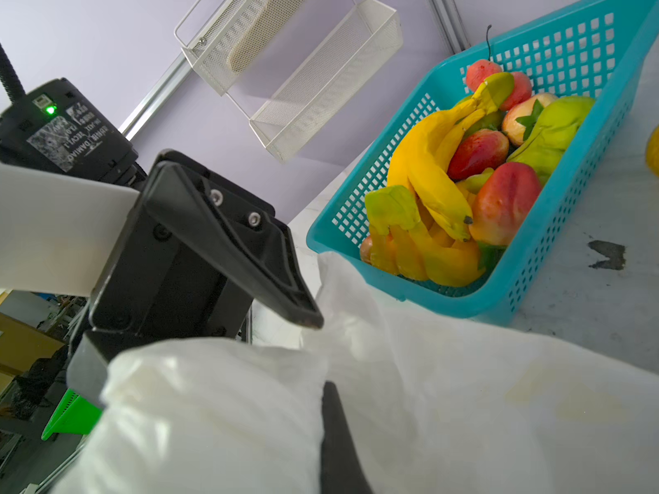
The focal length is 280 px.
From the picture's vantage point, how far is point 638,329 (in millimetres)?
214

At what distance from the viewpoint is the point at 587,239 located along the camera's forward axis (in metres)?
0.266

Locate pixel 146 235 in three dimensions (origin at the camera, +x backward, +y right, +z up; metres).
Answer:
(-0.112, -0.077, 0.005)

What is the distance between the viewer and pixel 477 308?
18.5 centimetres

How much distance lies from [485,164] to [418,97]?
0.158 metres

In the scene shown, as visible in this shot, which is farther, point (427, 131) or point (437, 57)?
point (437, 57)

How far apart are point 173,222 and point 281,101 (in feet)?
1.953

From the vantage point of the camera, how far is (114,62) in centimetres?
52.0

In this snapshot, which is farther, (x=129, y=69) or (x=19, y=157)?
(x=129, y=69)

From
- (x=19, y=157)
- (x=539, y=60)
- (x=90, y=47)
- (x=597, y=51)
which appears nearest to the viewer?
(x=19, y=157)

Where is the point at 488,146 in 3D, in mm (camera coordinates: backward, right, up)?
(-352, 195, 117)

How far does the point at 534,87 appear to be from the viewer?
14.44 inches

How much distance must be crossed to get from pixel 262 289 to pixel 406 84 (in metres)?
0.752

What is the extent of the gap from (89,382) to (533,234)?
247 mm

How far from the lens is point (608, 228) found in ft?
0.859

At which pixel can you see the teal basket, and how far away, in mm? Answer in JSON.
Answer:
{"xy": [529, 244], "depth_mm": 190}

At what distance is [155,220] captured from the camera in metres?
0.104

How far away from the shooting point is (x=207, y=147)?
63.4 cm
